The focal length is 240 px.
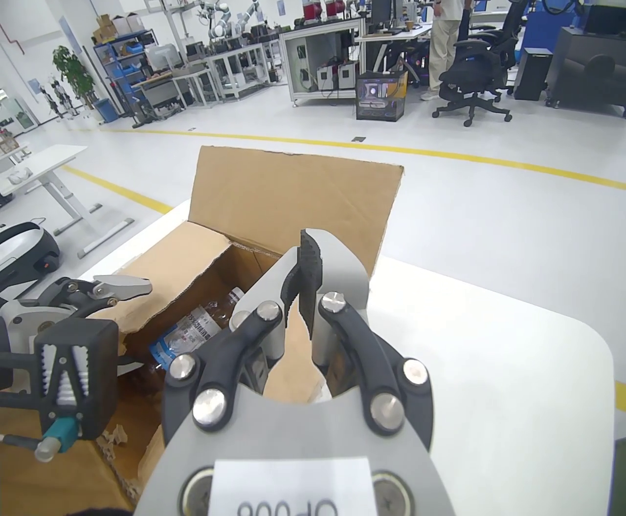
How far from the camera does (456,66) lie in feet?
6.51

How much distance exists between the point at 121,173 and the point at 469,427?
11.857 feet

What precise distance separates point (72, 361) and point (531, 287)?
1.41m

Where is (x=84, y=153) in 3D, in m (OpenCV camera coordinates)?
(-3.570, -1.598, 3.645)

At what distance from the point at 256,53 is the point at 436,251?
5.05 m

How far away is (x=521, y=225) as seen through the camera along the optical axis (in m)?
1.19

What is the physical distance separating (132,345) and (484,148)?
2.37m

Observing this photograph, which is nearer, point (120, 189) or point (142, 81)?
point (120, 189)

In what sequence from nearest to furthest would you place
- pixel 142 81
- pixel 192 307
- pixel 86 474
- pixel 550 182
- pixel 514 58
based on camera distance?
pixel 86 474, pixel 192 307, pixel 550 182, pixel 514 58, pixel 142 81

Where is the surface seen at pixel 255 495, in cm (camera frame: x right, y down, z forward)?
(-1.0, 4.9, 4.4)

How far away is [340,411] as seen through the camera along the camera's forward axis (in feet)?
0.19

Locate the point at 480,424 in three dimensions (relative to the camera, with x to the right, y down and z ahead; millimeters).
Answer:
(204, 202, 252)

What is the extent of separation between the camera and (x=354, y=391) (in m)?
0.06

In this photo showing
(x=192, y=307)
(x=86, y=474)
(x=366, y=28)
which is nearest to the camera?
(x=86, y=474)

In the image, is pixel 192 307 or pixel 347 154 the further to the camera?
pixel 347 154

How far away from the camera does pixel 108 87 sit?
14.006ft

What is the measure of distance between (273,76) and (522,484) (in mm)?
5597

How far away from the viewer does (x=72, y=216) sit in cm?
208.2

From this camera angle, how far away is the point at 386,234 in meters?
1.33

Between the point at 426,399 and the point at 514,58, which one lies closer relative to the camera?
the point at 426,399

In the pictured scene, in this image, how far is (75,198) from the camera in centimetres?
162.8

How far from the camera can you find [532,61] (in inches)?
79.73

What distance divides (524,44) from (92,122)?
7.58m
